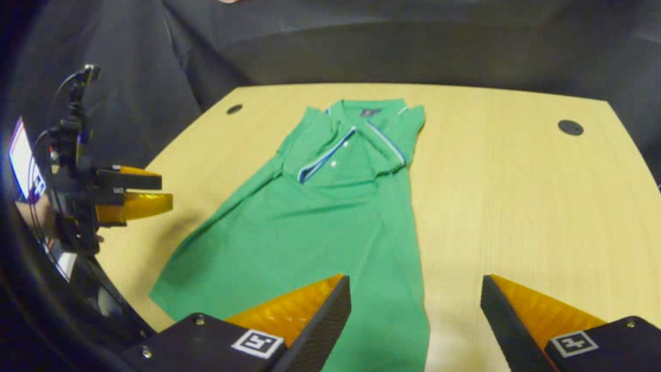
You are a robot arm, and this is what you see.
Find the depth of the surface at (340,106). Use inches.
approximately 22.5 in

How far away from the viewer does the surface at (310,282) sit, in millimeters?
approximately 312 mm

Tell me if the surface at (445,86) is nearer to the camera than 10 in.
no

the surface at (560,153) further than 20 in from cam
no

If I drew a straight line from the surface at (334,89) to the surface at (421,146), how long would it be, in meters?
approximately 0.353 m

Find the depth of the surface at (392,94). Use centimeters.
approximately 59.2 cm

